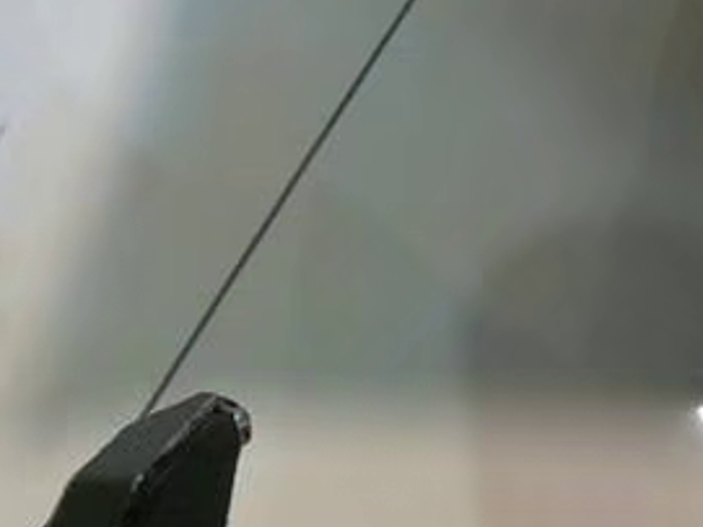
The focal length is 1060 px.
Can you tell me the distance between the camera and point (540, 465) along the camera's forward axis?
1.779 ft

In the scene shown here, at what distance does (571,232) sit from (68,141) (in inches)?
11.65

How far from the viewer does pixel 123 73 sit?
65.1 centimetres

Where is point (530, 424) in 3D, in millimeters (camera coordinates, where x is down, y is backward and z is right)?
(85, -550, 95)

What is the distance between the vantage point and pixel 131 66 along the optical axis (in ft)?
2.139

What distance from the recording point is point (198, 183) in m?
0.624

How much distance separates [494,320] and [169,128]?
22.1 centimetres

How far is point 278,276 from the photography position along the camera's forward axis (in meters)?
0.600

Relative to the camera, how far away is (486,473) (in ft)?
1.792

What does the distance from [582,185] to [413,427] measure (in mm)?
164

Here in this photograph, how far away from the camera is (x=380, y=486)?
554 mm

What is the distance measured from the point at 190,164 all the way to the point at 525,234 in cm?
19.6

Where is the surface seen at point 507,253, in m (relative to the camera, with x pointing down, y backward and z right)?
(-0.006, -0.581, 0.086)

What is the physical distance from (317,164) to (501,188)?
0.348ft

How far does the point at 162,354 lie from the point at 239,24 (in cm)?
20.1

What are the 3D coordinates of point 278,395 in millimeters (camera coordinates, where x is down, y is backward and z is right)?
(72, -580, -38)

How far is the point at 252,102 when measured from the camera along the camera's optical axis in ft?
2.079

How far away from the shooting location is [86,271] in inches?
24.42
